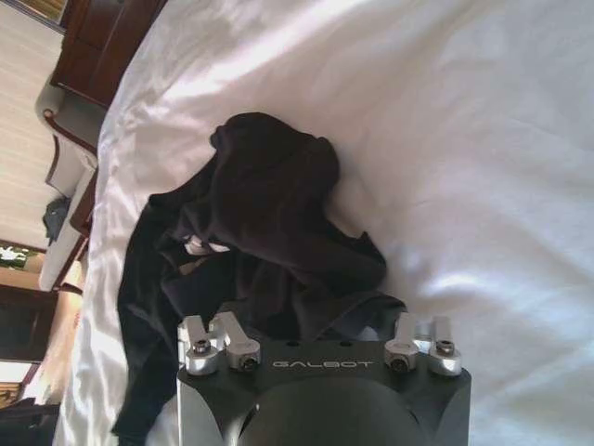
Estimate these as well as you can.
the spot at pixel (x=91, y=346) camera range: 667 mm.
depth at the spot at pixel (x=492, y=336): 184 mm.
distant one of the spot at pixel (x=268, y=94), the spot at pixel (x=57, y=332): The spot at pixel (x=57, y=332).
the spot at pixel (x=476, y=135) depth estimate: 221 mm.
